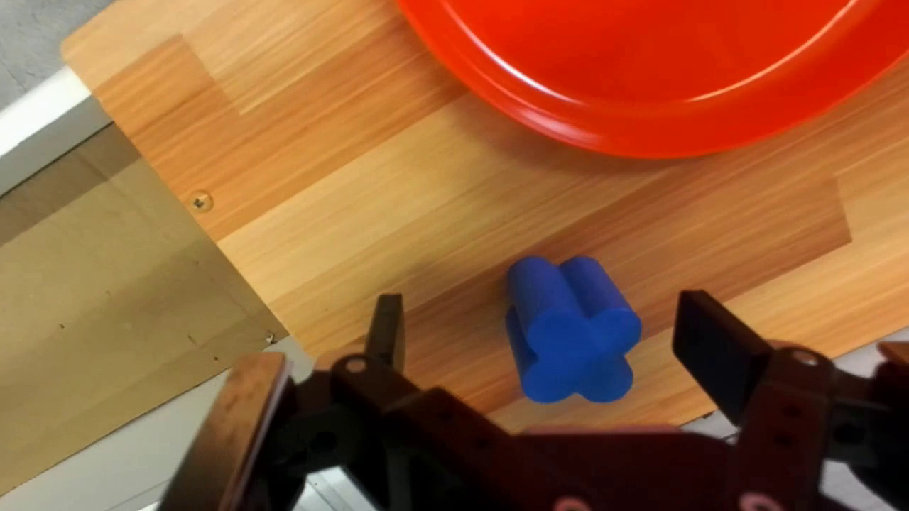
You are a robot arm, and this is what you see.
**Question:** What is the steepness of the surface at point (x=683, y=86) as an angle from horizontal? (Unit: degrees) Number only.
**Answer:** 2

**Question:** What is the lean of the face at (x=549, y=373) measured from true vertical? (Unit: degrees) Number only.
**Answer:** 88

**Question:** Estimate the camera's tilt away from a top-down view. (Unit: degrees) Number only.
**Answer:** 24

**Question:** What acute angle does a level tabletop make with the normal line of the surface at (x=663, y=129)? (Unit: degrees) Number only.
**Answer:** 45

